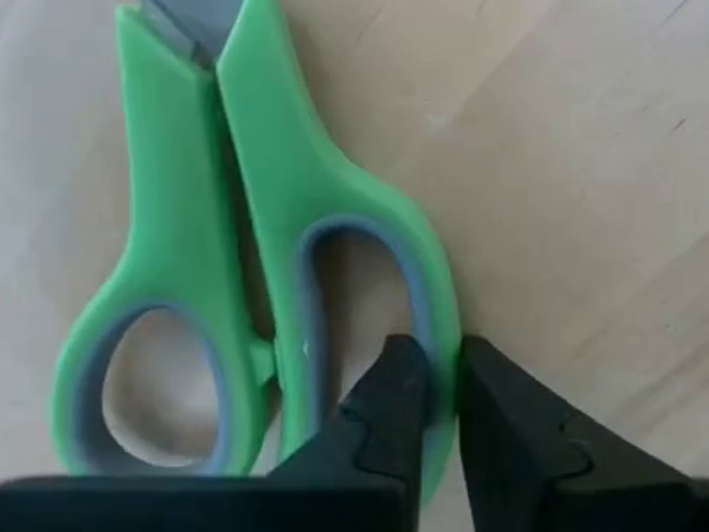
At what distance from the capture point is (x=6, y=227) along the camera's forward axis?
0.365 ft

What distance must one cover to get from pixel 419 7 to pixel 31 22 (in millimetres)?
64

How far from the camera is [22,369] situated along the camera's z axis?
4.77 inches

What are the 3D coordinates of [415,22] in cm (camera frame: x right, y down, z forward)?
(1.0, -3.8, 8.8)

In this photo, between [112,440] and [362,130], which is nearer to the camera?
[362,130]

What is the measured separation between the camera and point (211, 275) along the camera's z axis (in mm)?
100

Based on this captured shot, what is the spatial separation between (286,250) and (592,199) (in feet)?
0.169

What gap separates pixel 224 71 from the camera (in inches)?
3.54

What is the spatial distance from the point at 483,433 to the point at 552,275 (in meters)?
0.032

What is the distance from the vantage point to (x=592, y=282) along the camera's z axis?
9.7 centimetres

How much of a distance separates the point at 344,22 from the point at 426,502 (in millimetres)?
90

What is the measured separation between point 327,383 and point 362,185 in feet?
0.123

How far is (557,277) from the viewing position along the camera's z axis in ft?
0.319

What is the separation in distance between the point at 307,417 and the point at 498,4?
0.076m

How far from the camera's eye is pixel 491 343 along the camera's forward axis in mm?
103

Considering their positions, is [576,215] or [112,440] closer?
[576,215]

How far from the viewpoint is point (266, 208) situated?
0.095 metres

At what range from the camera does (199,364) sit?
0.114 meters

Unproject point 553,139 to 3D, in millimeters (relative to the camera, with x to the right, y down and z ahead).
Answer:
(32, -20, 90)

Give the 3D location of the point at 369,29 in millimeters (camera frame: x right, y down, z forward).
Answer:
(2, -37, 90)
